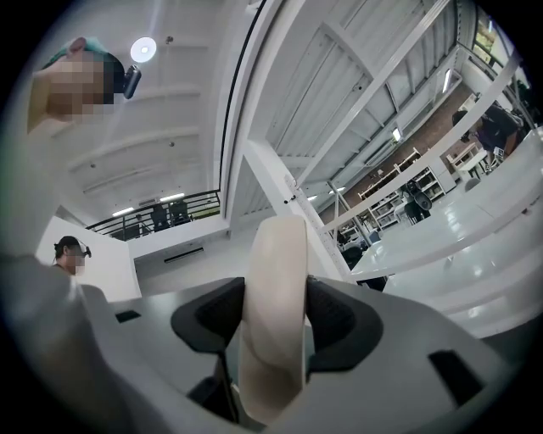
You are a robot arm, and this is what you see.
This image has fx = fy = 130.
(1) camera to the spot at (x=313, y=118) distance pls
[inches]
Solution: 66.3
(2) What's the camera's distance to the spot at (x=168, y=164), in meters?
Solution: 4.185
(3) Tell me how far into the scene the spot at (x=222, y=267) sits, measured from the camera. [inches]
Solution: 156.8
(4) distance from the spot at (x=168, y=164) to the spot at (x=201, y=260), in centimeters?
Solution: 414.5
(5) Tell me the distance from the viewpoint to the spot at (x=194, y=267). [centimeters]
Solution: 359.9
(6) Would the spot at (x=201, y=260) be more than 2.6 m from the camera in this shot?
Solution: yes
